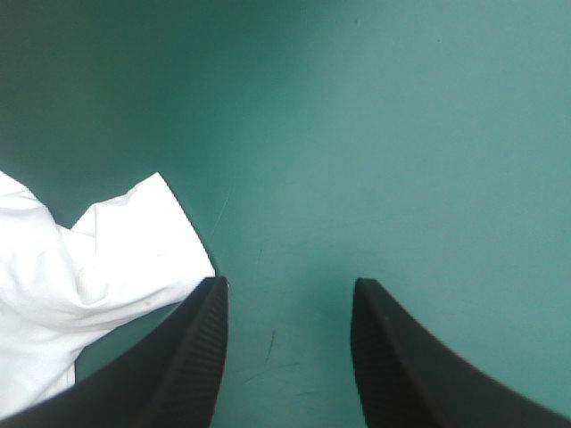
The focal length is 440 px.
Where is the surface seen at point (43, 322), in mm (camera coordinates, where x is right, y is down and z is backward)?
(-177, 95, -327)

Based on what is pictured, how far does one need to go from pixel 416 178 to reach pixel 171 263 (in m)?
0.202

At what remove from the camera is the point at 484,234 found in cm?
33.2

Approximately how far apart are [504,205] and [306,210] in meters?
0.149

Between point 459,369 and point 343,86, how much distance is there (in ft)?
1.032

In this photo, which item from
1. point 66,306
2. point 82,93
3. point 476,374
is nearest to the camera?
point 476,374

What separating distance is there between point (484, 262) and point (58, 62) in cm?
39.7

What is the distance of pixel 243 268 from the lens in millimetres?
348

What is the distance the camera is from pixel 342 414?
321mm

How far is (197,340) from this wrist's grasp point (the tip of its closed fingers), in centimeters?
3.9

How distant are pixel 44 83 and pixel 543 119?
0.421 meters

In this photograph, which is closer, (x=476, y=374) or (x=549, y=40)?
(x=476, y=374)

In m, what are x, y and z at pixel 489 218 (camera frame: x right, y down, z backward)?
(0.154, 0.019, -0.334)

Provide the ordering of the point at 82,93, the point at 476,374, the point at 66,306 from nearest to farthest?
the point at 476,374 < the point at 66,306 < the point at 82,93

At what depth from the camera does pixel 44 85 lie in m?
0.399

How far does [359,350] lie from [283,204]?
0.246m

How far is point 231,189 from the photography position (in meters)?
0.362

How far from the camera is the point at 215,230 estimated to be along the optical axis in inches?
14.05

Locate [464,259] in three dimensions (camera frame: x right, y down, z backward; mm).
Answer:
(134, 49, -331)

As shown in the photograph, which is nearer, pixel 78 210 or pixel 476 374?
pixel 476 374

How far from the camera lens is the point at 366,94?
1.194 feet

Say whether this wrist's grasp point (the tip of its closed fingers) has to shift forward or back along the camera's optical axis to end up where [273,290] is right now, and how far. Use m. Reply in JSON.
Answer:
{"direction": "forward", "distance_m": 0.220}

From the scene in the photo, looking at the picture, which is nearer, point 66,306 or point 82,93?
point 66,306

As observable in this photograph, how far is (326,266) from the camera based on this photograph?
0.341 meters

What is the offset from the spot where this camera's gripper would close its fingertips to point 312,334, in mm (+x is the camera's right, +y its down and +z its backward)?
(20, 75, -211)

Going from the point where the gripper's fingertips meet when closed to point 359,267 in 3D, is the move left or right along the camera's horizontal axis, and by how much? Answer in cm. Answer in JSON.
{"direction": "right", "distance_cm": 5.6}

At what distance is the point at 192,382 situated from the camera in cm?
8.4
